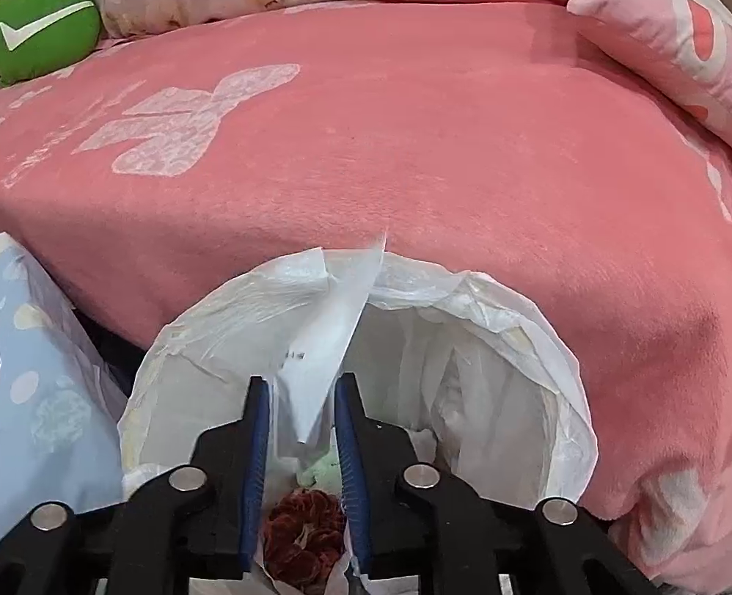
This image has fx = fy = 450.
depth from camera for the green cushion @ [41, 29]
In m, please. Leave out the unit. 0.812
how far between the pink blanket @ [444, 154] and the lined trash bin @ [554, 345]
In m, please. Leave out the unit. 0.184
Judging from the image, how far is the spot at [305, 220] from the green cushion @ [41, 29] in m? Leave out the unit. 1.135
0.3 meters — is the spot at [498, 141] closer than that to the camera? nope
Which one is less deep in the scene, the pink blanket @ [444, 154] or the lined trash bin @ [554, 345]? lined trash bin
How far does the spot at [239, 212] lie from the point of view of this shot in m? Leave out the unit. 0.334
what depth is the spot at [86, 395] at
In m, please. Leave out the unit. 0.274
